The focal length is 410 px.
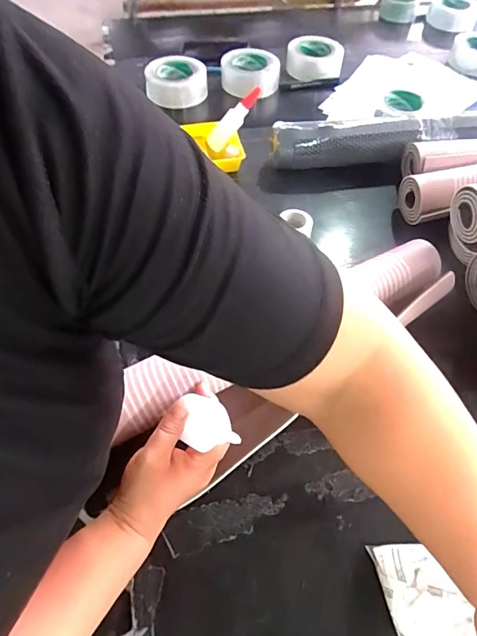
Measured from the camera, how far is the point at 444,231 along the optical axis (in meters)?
0.653

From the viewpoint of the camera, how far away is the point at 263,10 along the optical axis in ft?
3.572

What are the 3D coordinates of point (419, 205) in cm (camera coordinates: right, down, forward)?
(29.4, -18.2, 64.3)

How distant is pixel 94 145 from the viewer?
0.480ft

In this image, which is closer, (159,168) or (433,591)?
(159,168)

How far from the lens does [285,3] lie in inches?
47.04

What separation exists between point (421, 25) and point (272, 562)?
136.7cm

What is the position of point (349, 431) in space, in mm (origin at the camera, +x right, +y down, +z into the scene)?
(73, 74, 266)

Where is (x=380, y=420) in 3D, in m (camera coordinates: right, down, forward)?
(0.086, 0.061, 0.244)

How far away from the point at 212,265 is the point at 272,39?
111.4 cm

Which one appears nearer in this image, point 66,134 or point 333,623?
point 66,134

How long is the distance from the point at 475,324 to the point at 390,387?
421mm

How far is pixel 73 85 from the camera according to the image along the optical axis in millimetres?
146

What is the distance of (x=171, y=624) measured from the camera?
39.5 cm

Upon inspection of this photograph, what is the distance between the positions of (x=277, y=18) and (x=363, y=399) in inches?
45.80

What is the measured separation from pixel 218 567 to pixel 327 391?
0.272 metres

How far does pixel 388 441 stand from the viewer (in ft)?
0.816

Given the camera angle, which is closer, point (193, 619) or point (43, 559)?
point (43, 559)

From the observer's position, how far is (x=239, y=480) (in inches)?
18.07

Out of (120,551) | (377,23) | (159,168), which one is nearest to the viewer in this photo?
(159,168)

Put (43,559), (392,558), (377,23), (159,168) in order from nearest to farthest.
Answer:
(159,168) < (43,559) < (392,558) < (377,23)

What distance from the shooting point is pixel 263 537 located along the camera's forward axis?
1.414 ft

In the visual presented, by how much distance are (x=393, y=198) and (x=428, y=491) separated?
61.3 centimetres
